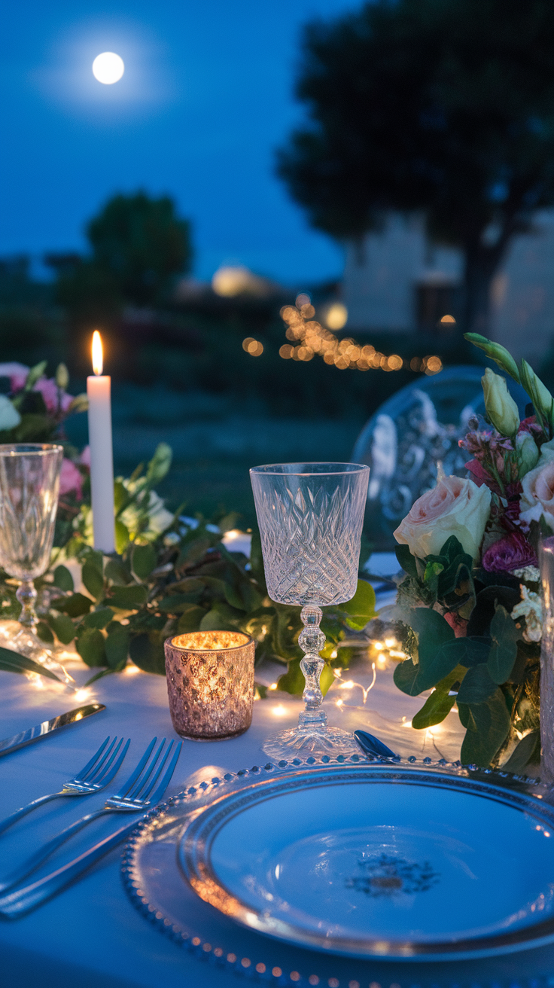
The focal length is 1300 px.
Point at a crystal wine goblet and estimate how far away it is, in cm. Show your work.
Position in the image: (311, 572)
Opposite edges: (311, 463), (311, 754)
Size in the image = 754 − 463 = 291 px
Actual size ≈ 19.9 cm
Depth = focal length × actual size ÷ size in the image = 1300 × 19.9 ÷ 291 = 88.9 cm
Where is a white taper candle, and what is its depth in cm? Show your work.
Position in the image: (101, 452)
Opposite edges: (97, 331), (105, 550)
Size in the image = √((105 − 97)² + (550 − 331)²) = 219 px
Actual size ≈ 18.2 cm
Depth = focal length × actual size ÷ size in the image = 1300 × 18.2 ÷ 219 = 108.0 cm
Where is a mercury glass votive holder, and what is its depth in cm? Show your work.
Position in the image: (211, 684)
Opposite edges: (209, 740), (211, 632)
Size in the image = √((211 − 209)² + (740 − 632)²) = 108 px
Actual size ≈ 7.2 cm
Depth = focal length × actual size ÷ size in the image = 1300 × 7.2 ÷ 108 = 86.7 cm
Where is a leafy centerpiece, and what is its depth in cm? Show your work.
Position in the image: (483, 576)
Opposite edges: (465, 763), (503, 348)
Size in the image = √((503 − 465)² + (763 − 348)²) = 417 px
Actual size ≈ 25.9 cm
Depth = focal length × actual size ÷ size in the image = 1300 × 25.9 ÷ 417 = 80.7 cm
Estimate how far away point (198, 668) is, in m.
0.85
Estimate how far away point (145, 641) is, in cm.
98.0
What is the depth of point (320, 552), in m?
0.89
